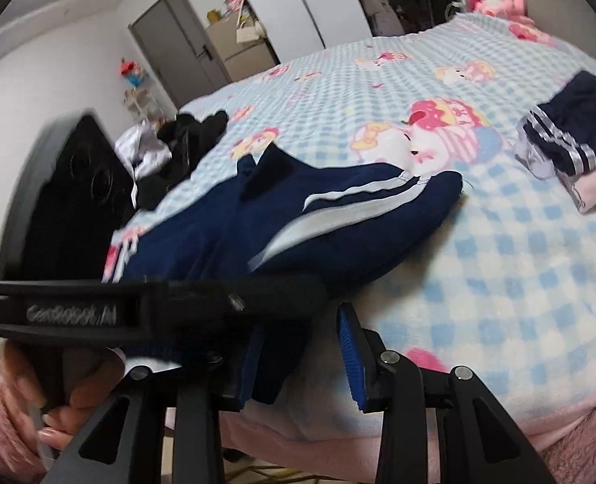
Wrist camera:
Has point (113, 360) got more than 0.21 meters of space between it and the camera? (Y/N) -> N
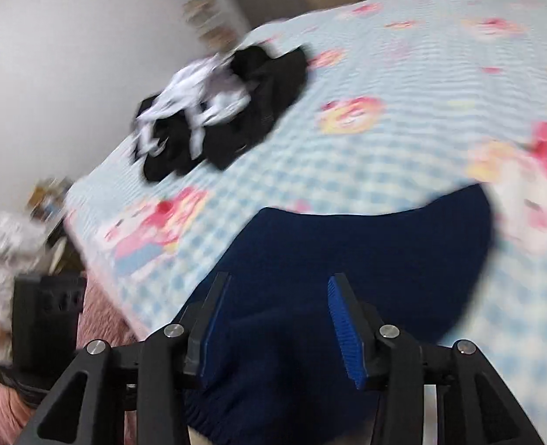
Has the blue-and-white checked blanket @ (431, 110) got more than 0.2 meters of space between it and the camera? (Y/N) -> Y
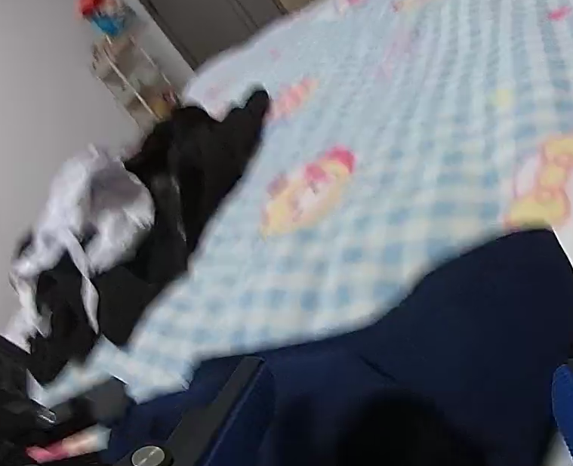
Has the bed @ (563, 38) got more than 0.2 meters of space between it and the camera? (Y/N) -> Y
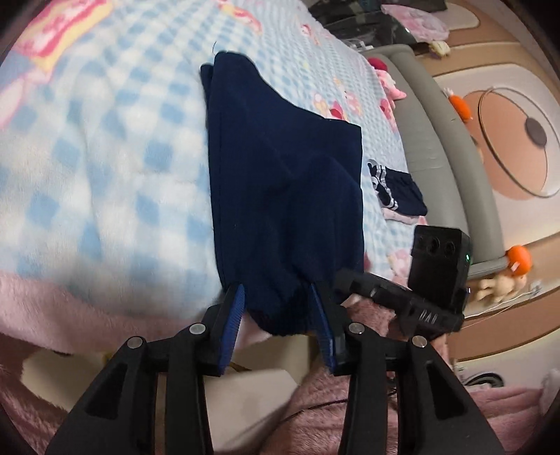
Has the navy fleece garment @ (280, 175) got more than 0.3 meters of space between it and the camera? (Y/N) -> N
